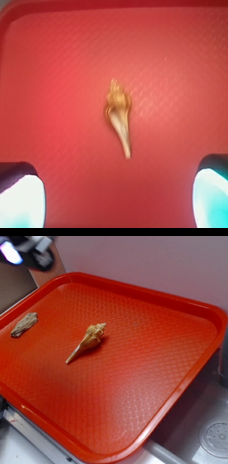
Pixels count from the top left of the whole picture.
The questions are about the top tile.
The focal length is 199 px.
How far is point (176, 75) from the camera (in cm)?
23.9
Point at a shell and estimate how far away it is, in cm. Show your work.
Pixel: (118, 114)
Opposite edges: (107, 119), (128, 119)
Apparent span = 128 - 107 = 21 px
Physical span ≈ 2.5 cm
Distance from the camera = focal length × physical span / apparent span = 199 × 2.5 / 21 = 23.7 cm
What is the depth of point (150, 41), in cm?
24.6
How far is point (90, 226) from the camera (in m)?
0.23
